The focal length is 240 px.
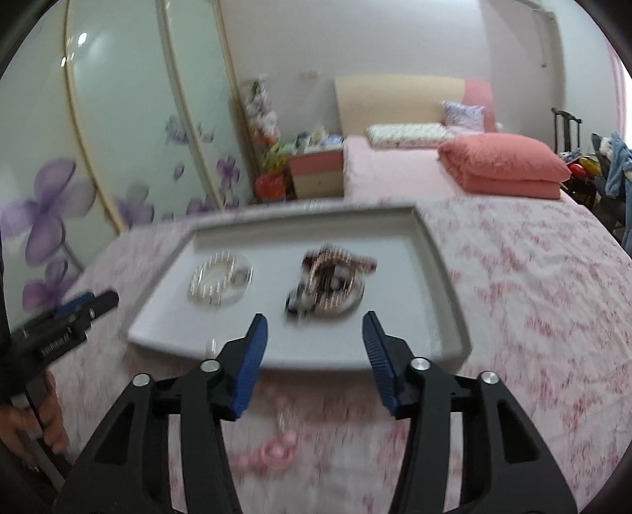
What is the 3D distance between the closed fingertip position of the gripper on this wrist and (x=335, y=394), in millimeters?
72

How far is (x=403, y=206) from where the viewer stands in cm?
29.0

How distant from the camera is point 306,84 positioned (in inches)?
68.97

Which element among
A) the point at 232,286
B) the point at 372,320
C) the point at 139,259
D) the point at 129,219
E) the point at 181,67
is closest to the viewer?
the point at 372,320

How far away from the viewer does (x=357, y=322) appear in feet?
0.677

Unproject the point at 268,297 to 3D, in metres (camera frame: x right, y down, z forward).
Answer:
(-0.049, 0.042, 0.248)

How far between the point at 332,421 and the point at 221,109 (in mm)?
2092

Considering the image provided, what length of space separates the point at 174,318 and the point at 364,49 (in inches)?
89.82

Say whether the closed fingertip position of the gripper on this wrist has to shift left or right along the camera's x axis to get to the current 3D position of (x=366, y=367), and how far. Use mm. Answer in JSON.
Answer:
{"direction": "right", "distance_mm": 30}

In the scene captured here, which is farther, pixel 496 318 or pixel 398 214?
pixel 398 214

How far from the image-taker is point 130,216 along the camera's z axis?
886 millimetres

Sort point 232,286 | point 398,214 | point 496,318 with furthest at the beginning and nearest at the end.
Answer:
point 398,214 > point 232,286 > point 496,318

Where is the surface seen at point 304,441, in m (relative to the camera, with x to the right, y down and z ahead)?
(-0.008, 0.127, 0.131)

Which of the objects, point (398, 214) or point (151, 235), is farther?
point (151, 235)

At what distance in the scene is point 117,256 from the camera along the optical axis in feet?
1.348

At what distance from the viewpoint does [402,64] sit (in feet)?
4.948

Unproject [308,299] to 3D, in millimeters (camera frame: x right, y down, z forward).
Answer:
(-7, 40, 225)

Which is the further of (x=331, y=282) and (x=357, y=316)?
(x=331, y=282)

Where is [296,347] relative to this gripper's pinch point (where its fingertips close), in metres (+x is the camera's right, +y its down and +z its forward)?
(-0.018, 0.040, 0.068)

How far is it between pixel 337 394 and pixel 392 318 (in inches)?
3.26

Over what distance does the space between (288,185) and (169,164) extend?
1150 mm

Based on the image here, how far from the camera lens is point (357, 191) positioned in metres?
1.122

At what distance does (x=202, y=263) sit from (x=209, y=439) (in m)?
0.307

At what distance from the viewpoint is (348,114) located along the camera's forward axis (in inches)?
71.92

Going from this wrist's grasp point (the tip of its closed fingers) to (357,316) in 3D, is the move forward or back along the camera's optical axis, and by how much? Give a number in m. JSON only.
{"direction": "forward", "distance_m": 0.082}

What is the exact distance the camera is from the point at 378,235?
0.298m

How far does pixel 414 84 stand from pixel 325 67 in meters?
0.777
